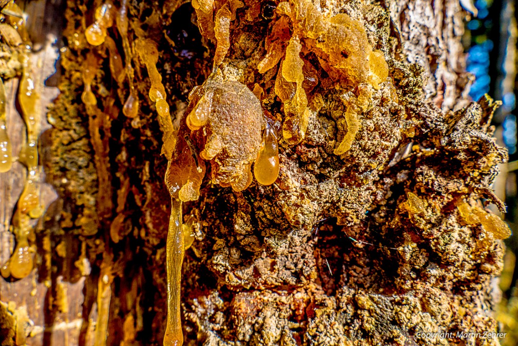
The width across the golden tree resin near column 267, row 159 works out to 0.7 cm.
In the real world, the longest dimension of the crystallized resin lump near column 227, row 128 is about 3.4 cm.
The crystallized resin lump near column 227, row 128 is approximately 2.1 cm in width.
